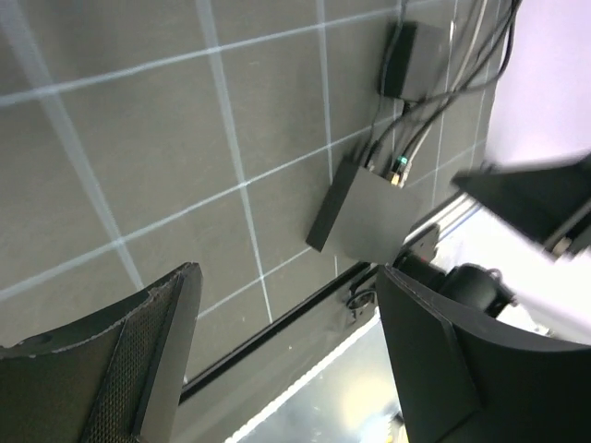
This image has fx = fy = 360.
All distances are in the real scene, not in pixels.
Question: how far apart the spot at pixel 176,289 and the spot at pixel 566,131
Answer: 0.653 m

Question: From where this photo was taken, how far away is the spot at pixel 566,131?
Answer: 0.555 m

Question: How much more distant than the spot at pixel 524,335 is the spot at pixel 490,172?
Answer: 0.191 m

Question: Estimate how far the spot at pixel 524,335 lies from the spot at pixel 490,172 in the physical scene.
Answer: 0.223 m

Question: At what distance from the camera does the spot at pixel 176,289 appear?
Answer: 0.117 m

Question: From this vantage point, how far off is the spot at pixel 411,364?
Answer: 0.107 m

Question: I want to know how far the spot at pixel 450,355 is from the camera.
Answer: 0.081 m

Question: Using depth, how far is the spot at pixel 102,141 from the spot at pixel 450,355?
Answer: 0.235 m

